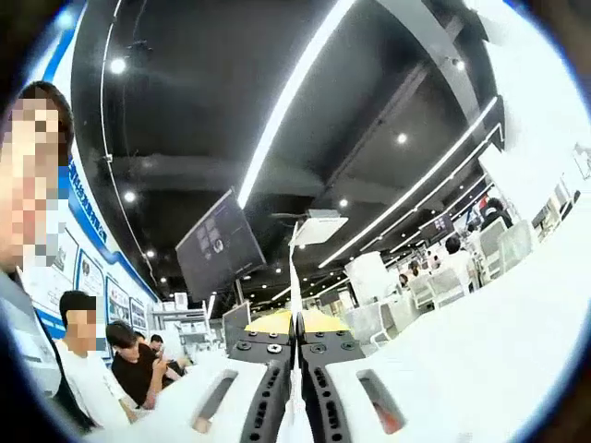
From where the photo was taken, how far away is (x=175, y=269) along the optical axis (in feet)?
12.737

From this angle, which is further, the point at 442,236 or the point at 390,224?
the point at 390,224

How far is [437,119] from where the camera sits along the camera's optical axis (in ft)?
7.709

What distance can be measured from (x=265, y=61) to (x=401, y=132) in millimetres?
2258

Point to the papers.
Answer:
(295, 278)

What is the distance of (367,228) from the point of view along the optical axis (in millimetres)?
4821

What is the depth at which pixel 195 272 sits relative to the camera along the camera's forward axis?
3.007 feet

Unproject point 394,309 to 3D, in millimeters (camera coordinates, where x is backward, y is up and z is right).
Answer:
(-3009, -1574, 1820)

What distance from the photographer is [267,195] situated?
9.964ft

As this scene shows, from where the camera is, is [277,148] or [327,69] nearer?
[327,69]

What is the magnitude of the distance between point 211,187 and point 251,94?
4.615ft

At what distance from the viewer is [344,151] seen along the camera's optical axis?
9.035 ft

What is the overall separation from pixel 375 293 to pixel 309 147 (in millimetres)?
5383

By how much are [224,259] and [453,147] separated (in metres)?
4.287

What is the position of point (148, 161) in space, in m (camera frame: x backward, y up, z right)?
(-1.847, 0.804, -1.873)

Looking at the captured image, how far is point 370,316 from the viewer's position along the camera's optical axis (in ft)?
7.225

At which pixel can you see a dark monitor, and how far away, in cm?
(220, 245), 82.4 cm

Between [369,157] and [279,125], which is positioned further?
[369,157]

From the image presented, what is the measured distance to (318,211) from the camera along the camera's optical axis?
3.480m
